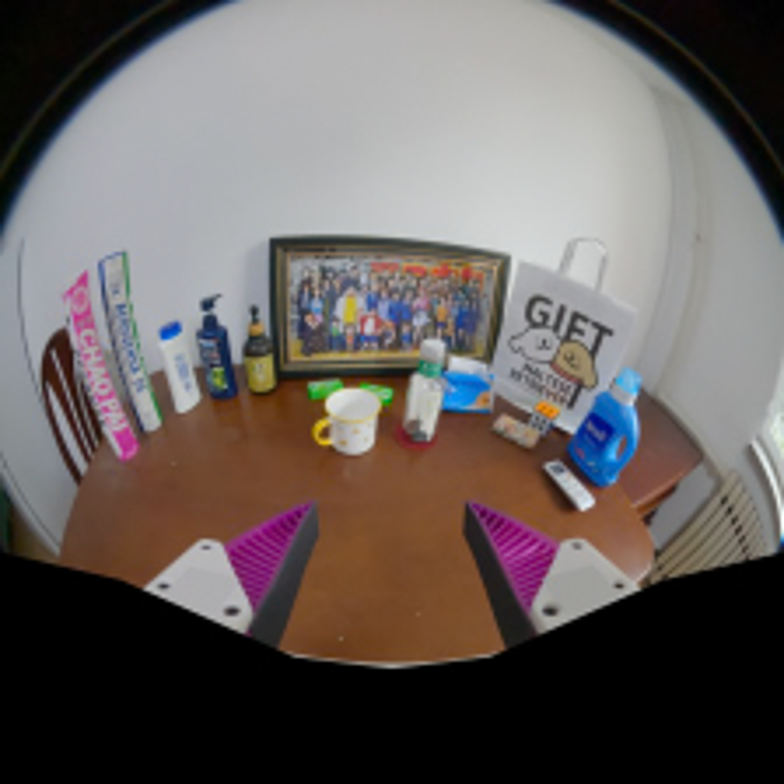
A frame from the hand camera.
[request] Which side of the blue bottle near <593, 446>, left or right from the camera's view, can a gripper come in from sideways with no risk of bumping the cup near <351, 421>?
[reply] right
[request] Seen from the camera, does reaching the blue bottle near <593, 446> from its left put the hand between the cup near <351, 421> and the blue bottle near <593, 446>?
[reply] yes
